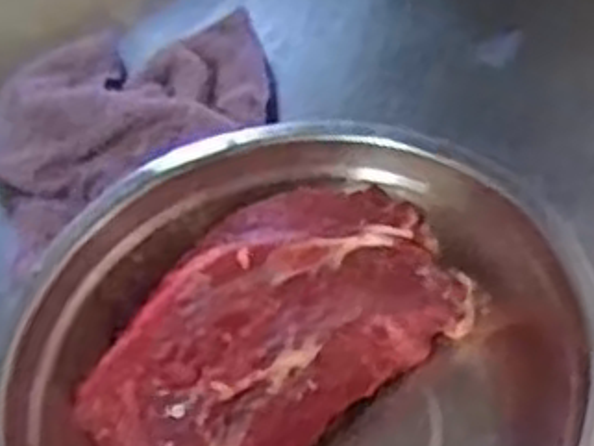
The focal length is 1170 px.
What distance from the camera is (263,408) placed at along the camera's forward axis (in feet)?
1.77

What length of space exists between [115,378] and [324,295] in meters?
0.10

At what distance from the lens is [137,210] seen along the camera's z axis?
59.0cm

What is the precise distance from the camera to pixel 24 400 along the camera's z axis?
1.771ft

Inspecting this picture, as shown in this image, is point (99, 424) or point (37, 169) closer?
point (99, 424)

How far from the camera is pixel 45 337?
0.56m

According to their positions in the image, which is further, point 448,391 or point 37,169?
point 37,169

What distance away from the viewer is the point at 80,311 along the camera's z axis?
1.881 feet

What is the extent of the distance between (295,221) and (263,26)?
191mm

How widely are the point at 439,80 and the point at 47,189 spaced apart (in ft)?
0.74

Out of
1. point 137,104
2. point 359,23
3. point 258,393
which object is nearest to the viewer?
point 258,393

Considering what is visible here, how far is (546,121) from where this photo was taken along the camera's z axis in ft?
2.21

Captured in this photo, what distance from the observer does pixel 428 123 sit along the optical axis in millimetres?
678

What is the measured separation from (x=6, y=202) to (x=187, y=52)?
13.6 centimetres

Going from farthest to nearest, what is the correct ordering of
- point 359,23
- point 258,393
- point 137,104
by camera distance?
point 359,23
point 137,104
point 258,393

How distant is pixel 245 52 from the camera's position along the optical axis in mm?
716

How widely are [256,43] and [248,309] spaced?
22.0 centimetres

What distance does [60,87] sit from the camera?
2.262 feet

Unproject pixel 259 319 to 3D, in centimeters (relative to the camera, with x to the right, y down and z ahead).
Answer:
(-1.6, 4.5, 55.2)

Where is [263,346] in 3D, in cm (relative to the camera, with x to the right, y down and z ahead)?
(-1.5, 5.7, 54.8)

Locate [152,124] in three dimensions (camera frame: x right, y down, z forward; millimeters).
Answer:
(-74, -52, 654)

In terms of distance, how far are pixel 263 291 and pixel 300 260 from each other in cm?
2.3

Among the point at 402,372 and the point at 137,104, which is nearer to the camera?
the point at 402,372
